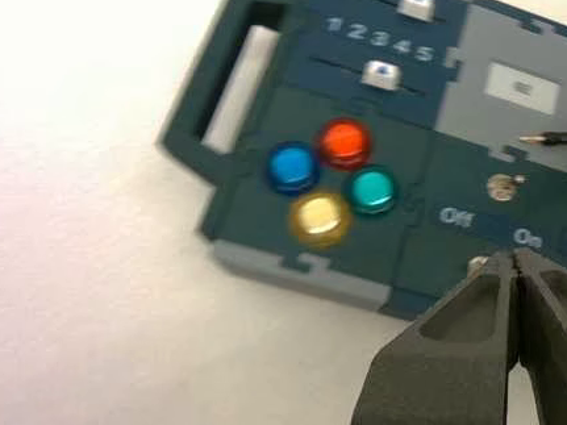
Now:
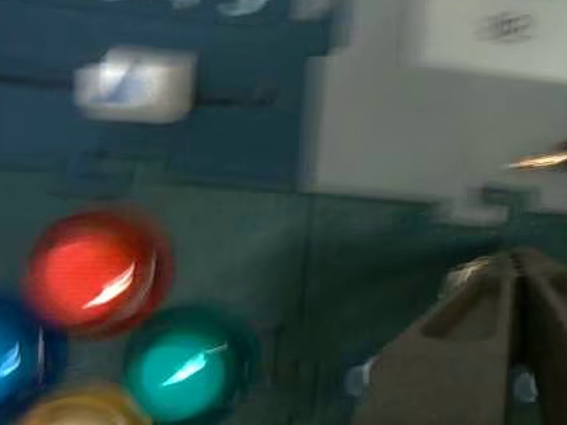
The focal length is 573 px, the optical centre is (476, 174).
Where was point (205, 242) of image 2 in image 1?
[390, 141]
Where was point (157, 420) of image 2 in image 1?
[358, 206]
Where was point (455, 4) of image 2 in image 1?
[503, 74]
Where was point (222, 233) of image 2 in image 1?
[398, 139]
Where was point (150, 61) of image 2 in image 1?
[390, 67]
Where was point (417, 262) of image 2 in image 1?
[475, 169]
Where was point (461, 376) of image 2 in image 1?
on the gripper
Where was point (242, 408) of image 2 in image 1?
[391, 214]
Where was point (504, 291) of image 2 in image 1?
on the gripper
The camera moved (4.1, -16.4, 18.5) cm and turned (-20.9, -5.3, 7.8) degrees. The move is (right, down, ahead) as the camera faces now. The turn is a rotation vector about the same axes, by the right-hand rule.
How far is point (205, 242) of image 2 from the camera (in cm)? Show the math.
In image 1: (390, 141)
Lens distortion: small
With the camera's turn undone = (390, 141) rotated by (20.9, 5.3, -7.8) degrees = (420, -71)
Shift in y = -71 - 242 = -313 px
Pixels from centre = -71 - 174 = -245 px
Depth = (focal length × move down - pixels from centre × move ahead) / shift = (573 × (-16.4) - (-245) × 18.5) / (-313) = (-9397.2 - (-4532.5)) / (-313) = -4864.7 / (-313) = 15.5 cm
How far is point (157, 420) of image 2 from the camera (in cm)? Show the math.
In image 1: (358, 206)
Lens distortion: small
With the camera's turn undone = (358, 206) rotated by (20.9, 5.3, -7.8) degrees = (400, 6)
Shift in y = 6 - 420 = -414 px
Pixels from centre = 6 - 174 = -168 px
Depth = (focal length × move down - pixels from centre × move ahead) / shift = (573 × (-16.4) - (-168) × 18.5) / (-414) = (-9397.2 - (-3108)) / (-414) = -6289.2 / (-414) = 15.2 cm
